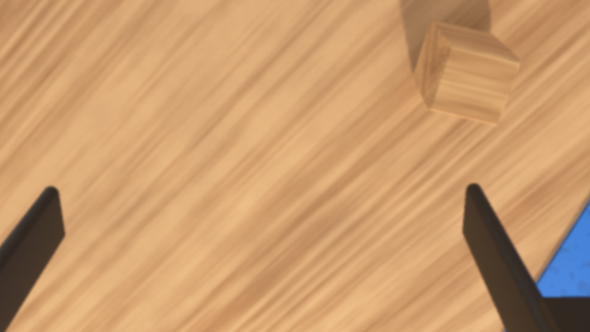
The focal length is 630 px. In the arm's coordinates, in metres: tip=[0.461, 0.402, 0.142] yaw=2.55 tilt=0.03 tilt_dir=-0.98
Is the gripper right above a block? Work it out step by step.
Block: pixel (465, 72)
Where the gripper would land: (289, 45)
Error right in the picture ~ 0.080 m
Error up in the picture ~ 0.002 m
Picture right, in the arm's axes = (cos(yaw), sin(yaw)) = (cos(2.55), sin(2.55)) = (-0.830, 0.558)
Picture up, in the arm's axes = (-sin(yaw), cos(yaw)) = (-0.558, -0.830)
Move = error right * picture right + error up * picture up = 0.080 * (-0.830, 0.558) + 0.002 * (-0.558, -0.830) = (-0.068, 0.043) m
Goal = tip + move = (0.461, 0.402) + (-0.068, 0.043) = (0.393, 0.445) m
Length of the move = sqrt((-0.068)**2 + 0.043**2) = 0.080 m
Lined up (within 0.02 m)? 0.080 >= 0.02, so no
